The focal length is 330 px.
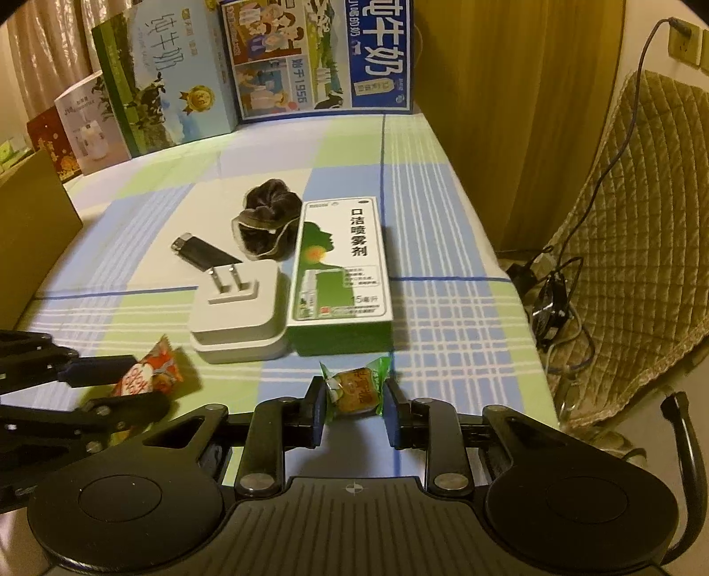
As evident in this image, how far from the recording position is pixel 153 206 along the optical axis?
32.7 centimetres

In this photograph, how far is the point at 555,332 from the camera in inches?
19.56

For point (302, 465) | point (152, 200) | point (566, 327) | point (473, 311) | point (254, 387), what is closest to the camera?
point (302, 465)

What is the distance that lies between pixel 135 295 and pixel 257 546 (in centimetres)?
26.2

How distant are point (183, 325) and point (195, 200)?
17.6cm

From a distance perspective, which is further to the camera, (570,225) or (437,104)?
(570,225)

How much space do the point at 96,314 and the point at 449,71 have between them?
0.630m

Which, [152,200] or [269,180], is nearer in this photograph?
[269,180]

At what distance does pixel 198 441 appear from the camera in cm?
6.7

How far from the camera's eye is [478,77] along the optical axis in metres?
0.471

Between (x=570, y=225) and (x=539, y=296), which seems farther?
(x=570, y=225)

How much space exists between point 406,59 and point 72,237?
0.521 metres

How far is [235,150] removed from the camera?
0.399m

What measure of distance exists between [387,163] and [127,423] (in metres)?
0.335

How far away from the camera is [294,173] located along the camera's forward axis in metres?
0.335

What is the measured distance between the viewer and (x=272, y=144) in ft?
1.304

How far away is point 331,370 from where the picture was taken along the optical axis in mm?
186

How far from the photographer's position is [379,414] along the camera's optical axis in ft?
0.541

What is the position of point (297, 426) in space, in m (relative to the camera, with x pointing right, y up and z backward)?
(-0.016, -0.034, -0.089)

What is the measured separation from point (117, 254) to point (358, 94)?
0.397 metres

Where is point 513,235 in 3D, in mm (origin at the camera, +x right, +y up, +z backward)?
(406, 182, -766)

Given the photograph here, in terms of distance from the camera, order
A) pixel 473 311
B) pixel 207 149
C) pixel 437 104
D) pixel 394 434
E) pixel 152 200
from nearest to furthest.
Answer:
pixel 394 434
pixel 473 311
pixel 152 200
pixel 207 149
pixel 437 104

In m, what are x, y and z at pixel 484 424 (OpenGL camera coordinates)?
(0.036, -0.033, -0.083)
